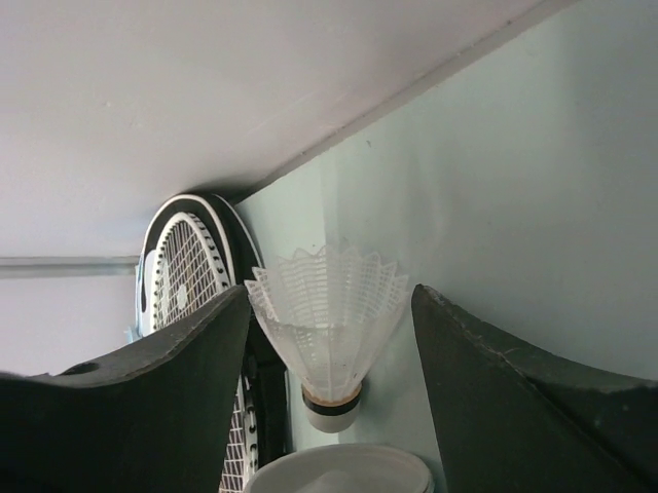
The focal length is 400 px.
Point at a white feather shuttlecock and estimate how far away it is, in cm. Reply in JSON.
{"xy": [330, 305], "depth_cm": 16.7}
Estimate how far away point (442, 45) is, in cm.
15.1
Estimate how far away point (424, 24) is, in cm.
13.9
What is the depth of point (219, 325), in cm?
10.9
